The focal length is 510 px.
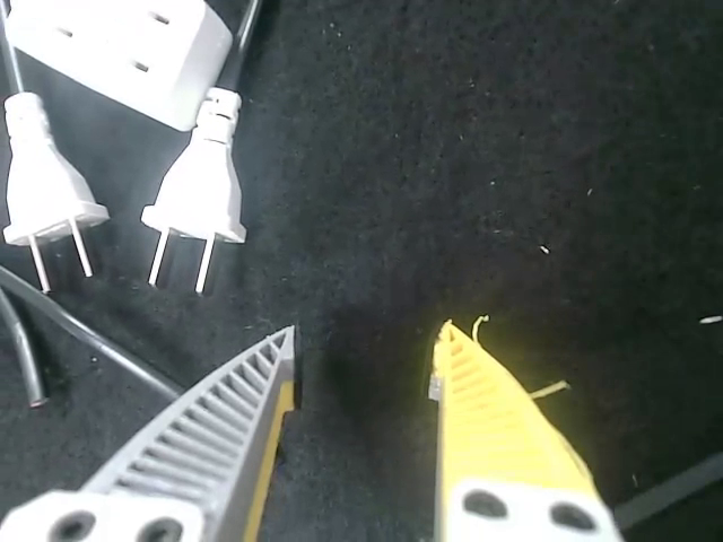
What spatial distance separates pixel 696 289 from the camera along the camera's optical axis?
0.386 feet

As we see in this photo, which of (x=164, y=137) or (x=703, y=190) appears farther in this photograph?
(x=164, y=137)

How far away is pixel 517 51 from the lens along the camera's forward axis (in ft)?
0.412

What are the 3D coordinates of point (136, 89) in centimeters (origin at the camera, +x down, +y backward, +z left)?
(-4.1, -12.2, 5.0)

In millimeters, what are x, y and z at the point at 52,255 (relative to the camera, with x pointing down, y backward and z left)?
(-2, -145, 83)

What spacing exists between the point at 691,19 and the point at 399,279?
3.60 inches

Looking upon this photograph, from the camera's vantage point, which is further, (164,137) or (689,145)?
(164,137)

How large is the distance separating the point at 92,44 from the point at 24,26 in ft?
0.065

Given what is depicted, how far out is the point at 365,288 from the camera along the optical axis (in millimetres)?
131

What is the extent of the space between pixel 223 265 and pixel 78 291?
4.3cm

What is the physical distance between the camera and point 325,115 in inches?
5.25

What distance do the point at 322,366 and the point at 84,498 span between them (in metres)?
0.070

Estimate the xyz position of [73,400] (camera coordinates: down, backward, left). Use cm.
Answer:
(3.8, -14.4, 7.7)

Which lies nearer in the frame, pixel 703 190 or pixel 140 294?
pixel 703 190

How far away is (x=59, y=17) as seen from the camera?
4.85 inches

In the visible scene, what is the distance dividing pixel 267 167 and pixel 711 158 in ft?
0.348

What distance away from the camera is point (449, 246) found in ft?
0.418

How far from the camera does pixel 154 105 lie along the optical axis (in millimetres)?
124

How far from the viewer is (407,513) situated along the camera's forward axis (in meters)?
0.128

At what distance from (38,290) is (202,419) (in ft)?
0.269

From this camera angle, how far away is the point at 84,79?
0.125 metres
